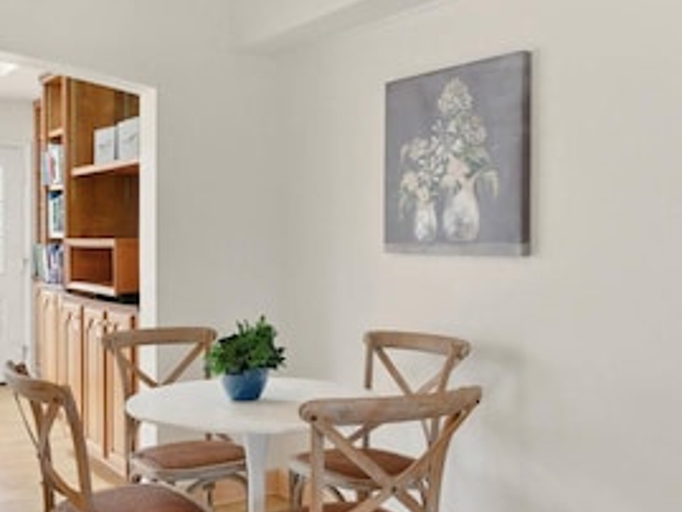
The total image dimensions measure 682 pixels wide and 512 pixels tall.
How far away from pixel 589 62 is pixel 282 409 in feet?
4.85

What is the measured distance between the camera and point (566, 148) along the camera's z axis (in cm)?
280

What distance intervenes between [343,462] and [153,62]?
6.94 ft

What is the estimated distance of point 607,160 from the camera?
2.67 metres

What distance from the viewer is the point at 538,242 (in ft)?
9.49

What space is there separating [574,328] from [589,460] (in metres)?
0.42

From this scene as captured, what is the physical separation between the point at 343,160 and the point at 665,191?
165cm

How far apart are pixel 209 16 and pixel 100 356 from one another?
73.0 inches

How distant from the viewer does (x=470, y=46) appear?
3.14m

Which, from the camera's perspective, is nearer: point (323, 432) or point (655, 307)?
point (323, 432)

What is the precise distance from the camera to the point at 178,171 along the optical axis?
3966mm

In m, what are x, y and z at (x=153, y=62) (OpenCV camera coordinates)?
(-0.87, -0.90, 3.88)

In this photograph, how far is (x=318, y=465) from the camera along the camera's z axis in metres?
2.03

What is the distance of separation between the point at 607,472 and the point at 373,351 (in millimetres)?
988

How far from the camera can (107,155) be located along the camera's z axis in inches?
183

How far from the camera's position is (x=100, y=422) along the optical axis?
447 cm

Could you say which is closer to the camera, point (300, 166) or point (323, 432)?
point (323, 432)

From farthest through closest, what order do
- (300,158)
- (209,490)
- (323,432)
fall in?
(300,158) > (209,490) > (323,432)

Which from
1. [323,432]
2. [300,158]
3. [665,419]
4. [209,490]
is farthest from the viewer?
[300,158]

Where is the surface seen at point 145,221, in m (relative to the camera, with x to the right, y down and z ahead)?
(-0.95, -0.17, 4.05)

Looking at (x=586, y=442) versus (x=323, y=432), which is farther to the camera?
(x=586, y=442)

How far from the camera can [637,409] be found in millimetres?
2584

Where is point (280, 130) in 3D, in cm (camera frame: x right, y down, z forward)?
(-31, -64, 426)
